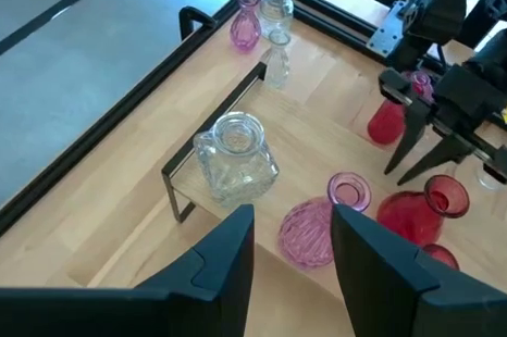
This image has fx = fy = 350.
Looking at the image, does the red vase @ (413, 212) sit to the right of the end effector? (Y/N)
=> Y
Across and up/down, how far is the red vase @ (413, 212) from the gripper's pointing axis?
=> In the gripper's frame, pointing the fingers straight at the red vase @ (413, 212) calls for a shift of 144 mm to the right and 117 mm down.
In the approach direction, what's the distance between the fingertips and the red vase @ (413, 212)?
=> The approach depth from the fingertips to the red vase @ (413, 212) is about 214 mm.
